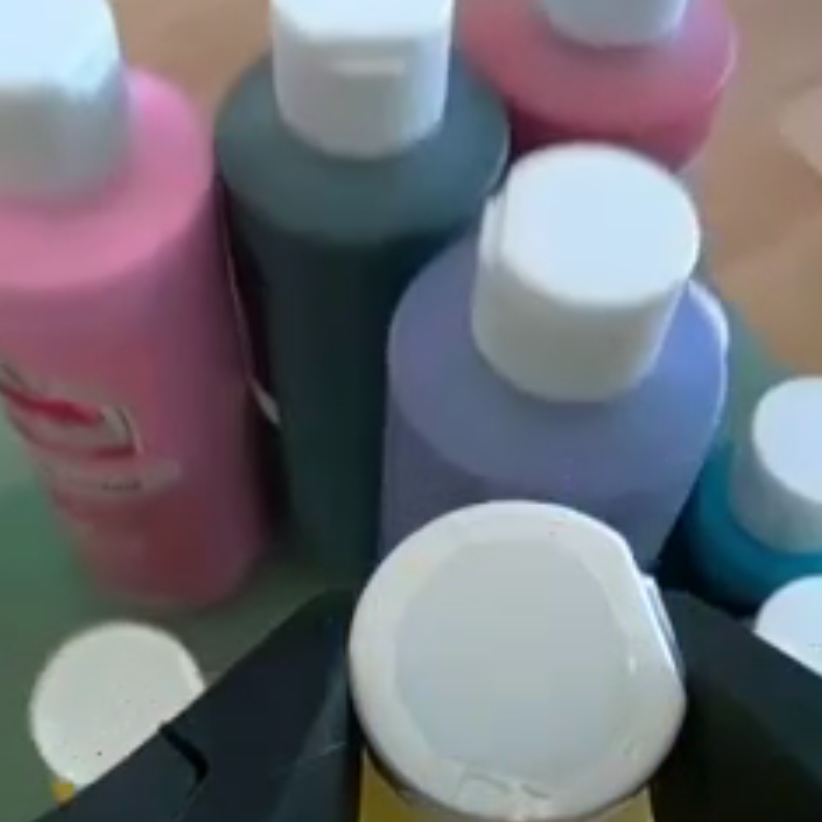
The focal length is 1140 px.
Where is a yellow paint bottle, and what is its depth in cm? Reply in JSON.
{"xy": [515, 680], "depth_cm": 9.0}
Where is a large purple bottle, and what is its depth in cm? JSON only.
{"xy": [557, 330], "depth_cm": 14.4}
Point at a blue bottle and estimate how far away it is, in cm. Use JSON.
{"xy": [788, 491], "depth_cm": 20.0}
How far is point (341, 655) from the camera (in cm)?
9.0
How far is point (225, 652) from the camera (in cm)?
28.7
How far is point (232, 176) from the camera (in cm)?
18.3
